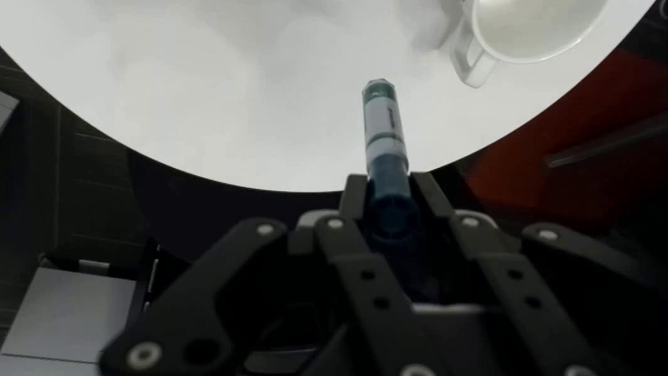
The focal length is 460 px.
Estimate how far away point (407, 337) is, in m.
0.077
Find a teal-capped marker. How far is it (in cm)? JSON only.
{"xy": [392, 206], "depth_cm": 14.3}
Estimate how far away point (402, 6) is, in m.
0.391
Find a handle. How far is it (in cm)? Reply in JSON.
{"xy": [473, 73], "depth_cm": 34.7}
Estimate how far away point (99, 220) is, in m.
1.534
